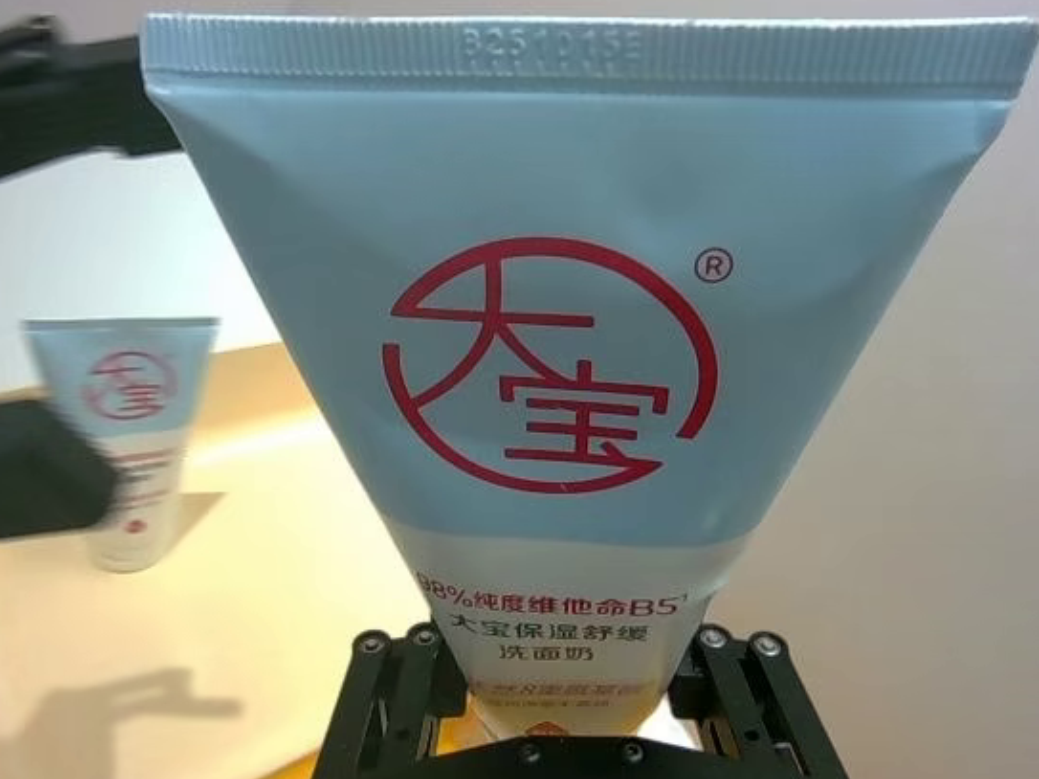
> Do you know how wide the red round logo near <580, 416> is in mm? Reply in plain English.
About 37 mm.
